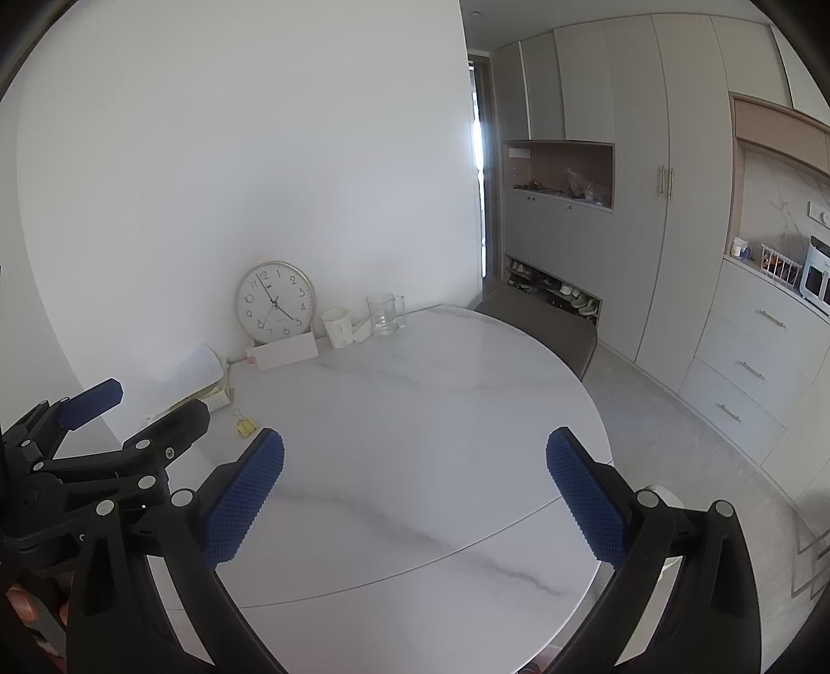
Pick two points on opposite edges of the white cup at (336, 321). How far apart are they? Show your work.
Real size ≈ 12.1 cm
Edge pixels: (332, 308), (345, 345)
Apparent size = √((345 - 332)² + (345 - 308)²) = 39 px
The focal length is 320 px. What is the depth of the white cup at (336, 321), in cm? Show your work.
Distance = focal length × real size / apparent size = 320 × 12.1 / 39 = 99.3 cm
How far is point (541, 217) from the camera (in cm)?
226.6
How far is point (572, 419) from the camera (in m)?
0.63
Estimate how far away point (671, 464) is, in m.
1.15
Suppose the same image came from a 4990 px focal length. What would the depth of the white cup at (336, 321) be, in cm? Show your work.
Distance = focal length × real size / apparent size = 4990 × 12.1 / 39 = 1548.2 cm
